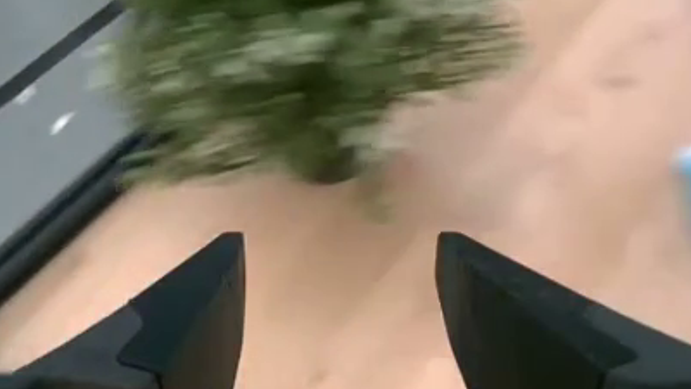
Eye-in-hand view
**How much larger is the depth of pixel (x=394, y=291) than that of pixel (x=437, y=49)? Answer in m.**
about 0.093 metres

**Which is closer to the camera if you compare pixel (x=346, y=139) and pixel (x=508, y=358)?**
pixel (x=508, y=358)

**Tell me: pixel (x=643, y=298) or pixel (x=586, y=362), which is nearer the camera?**
pixel (x=586, y=362)

**Distance of pixel (x=394, y=291) relative to pixel (x=437, y=49)? Answer in m.**
about 0.143 metres

**What distance separates pixel (x=586, y=362) from pixel (x=643, y=298)? Answer in m.**
about 0.274 metres

**Estimate the distance from the camera to pixel (x=52, y=211). Answer in m.**
about 0.324 metres

